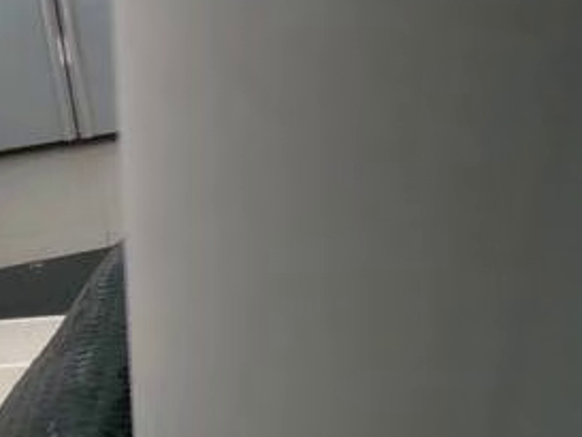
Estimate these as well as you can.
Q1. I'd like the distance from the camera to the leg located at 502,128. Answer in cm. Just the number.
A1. 4.7

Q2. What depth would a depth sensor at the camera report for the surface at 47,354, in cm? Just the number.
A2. 7.9

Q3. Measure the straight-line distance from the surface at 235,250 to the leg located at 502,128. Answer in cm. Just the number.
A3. 1.8

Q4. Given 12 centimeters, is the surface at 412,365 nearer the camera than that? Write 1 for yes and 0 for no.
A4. 1

